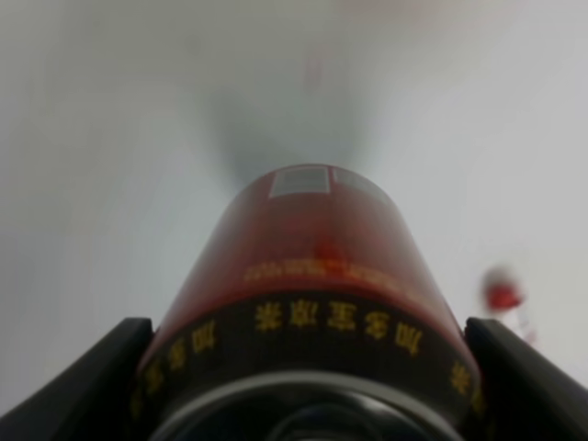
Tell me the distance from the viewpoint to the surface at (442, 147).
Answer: About 0.245 m.
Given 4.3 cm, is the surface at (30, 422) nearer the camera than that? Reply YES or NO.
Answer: NO.
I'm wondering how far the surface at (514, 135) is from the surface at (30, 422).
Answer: About 0.220 m.
